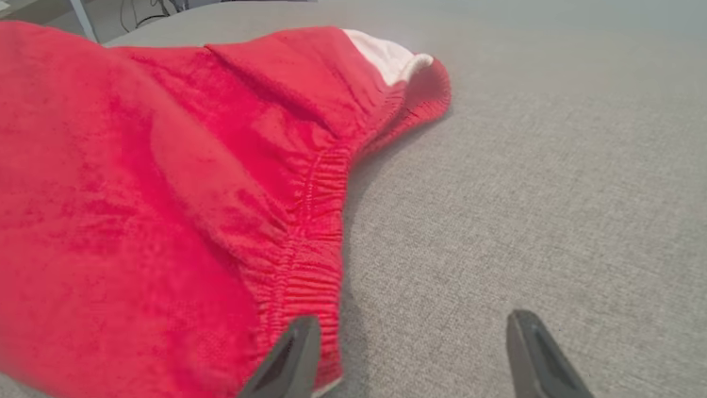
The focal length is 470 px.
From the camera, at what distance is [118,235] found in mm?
166

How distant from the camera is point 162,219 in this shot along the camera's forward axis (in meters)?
0.172

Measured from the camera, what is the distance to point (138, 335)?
0.480ft

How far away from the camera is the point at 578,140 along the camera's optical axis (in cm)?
20.8

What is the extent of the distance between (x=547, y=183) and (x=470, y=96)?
0.087 meters

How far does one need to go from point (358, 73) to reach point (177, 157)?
0.317 ft

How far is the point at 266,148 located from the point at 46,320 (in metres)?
0.101

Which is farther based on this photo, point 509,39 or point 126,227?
point 509,39

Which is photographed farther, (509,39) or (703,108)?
(509,39)

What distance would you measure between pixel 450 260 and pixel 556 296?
0.129 ft

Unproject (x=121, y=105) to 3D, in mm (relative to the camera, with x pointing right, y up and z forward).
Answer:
(-91, 36, 196)

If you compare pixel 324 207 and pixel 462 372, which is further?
pixel 324 207

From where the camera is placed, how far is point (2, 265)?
6.20 inches

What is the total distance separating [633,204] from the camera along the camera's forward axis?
0.169 meters

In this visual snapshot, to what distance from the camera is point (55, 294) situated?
0.153 metres

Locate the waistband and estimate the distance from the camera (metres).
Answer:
(313, 220), 0.178 metres

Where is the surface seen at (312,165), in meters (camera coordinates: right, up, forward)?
(-0.017, 0.014, 0.200)

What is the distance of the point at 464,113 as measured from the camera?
9.69 inches
